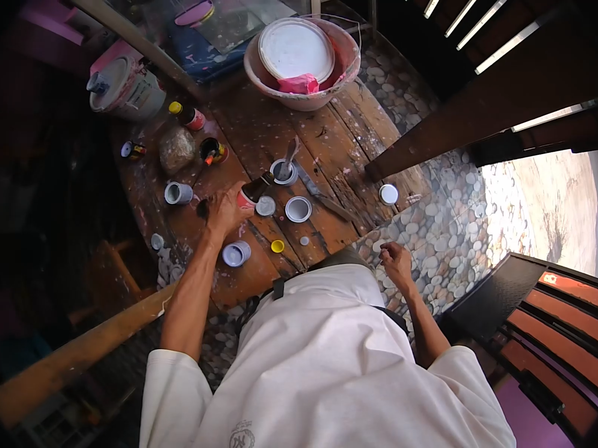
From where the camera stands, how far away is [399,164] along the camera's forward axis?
0.346m

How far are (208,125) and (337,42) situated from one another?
1.345ft

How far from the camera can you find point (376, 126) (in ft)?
1.757

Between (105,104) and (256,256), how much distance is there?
0.604 meters

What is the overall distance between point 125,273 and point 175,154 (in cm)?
49.9

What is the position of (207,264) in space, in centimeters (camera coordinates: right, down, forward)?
(-15.1, 6.7, 35.2)

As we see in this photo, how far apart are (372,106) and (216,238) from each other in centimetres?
50.3

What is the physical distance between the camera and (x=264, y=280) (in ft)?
1.897

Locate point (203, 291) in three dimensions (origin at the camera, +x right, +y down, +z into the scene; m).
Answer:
(-0.152, 0.108, 0.334)

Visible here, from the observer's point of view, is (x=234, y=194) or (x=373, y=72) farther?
(x=373, y=72)

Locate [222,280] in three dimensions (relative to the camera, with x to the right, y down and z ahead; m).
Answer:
(-0.210, 0.156, 0.594)

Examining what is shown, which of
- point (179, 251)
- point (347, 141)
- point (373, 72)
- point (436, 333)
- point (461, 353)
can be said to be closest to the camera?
point (461, 353)

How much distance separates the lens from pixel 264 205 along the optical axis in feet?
1.842

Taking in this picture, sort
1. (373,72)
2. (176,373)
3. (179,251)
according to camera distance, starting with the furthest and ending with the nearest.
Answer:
(373,72) > (179,251) > (176,373)

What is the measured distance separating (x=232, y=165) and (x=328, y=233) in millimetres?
302

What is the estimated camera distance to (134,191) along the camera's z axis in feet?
1.975

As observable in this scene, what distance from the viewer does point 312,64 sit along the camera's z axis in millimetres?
424

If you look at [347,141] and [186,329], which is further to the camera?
[347,141]

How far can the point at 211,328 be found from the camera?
1377 mm

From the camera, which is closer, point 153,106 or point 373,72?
point 153,106

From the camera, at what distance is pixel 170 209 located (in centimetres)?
58.8

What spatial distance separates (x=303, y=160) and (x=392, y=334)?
434 millimetres

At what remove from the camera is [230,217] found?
413mm
